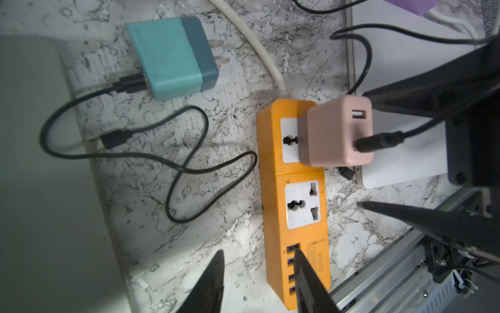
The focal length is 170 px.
- sideways + vertical offset from gripper axis to the teal charger at (173, 56)
- Needs 0.051 metres to the left and 0.092 metres up to point at the teal charger at (173, 56).
- Forward gap along the gripper's pointing direction between gripper tips and the teal charger at (173, 56)?
- 0.062 metres from the fingertips.
